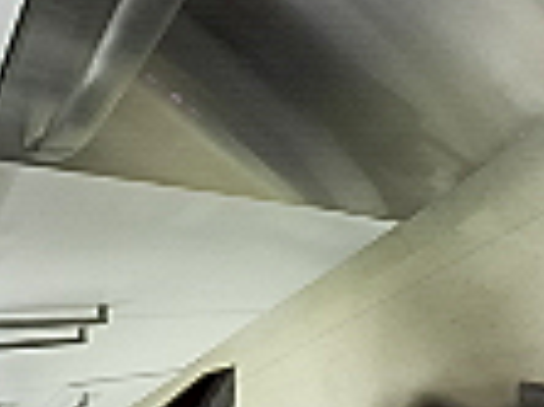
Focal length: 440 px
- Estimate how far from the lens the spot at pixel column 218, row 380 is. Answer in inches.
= 4.4
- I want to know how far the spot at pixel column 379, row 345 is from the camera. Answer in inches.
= 39.7
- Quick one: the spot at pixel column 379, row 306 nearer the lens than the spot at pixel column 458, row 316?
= No
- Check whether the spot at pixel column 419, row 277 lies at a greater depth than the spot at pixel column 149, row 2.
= Yes
